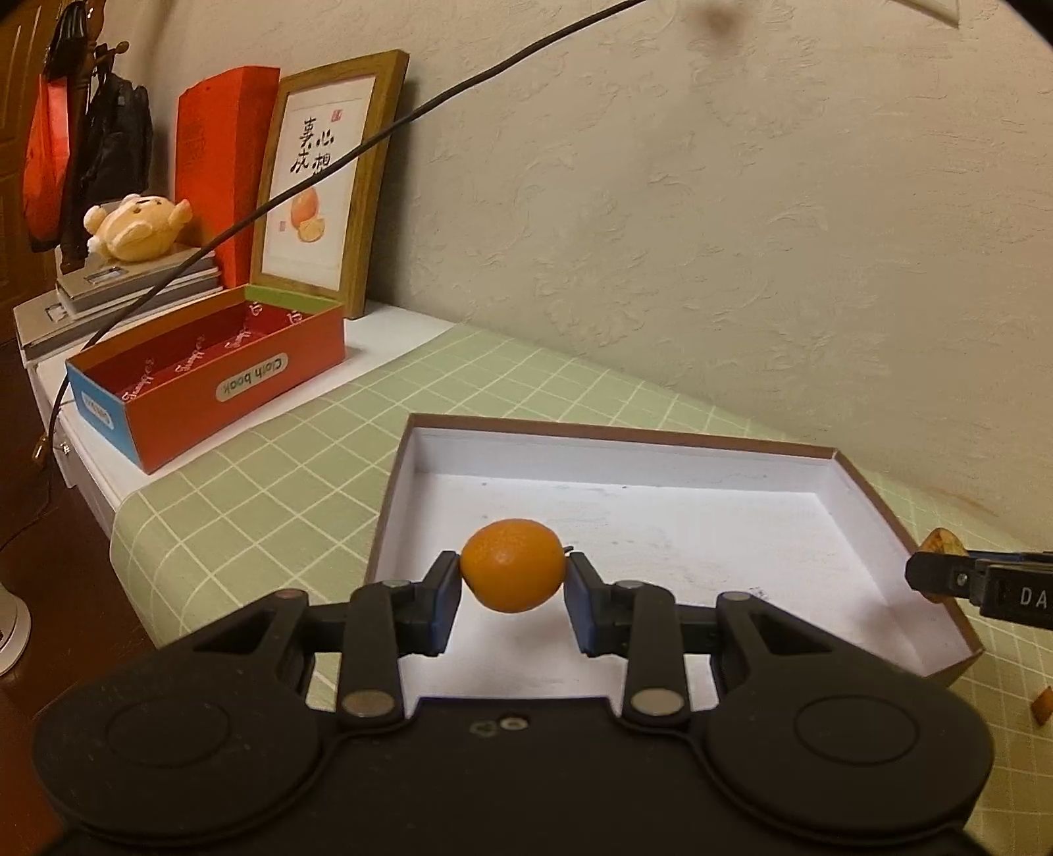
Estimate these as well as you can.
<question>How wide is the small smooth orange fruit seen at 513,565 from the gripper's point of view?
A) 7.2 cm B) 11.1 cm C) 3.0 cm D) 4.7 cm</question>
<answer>C) 3.0 cm</answer>
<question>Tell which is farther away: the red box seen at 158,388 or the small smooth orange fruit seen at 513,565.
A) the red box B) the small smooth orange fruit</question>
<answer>A) the red box</answer>
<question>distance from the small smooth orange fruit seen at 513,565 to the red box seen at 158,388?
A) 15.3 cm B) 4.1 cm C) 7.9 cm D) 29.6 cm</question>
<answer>D) 29.6 cm</answer>
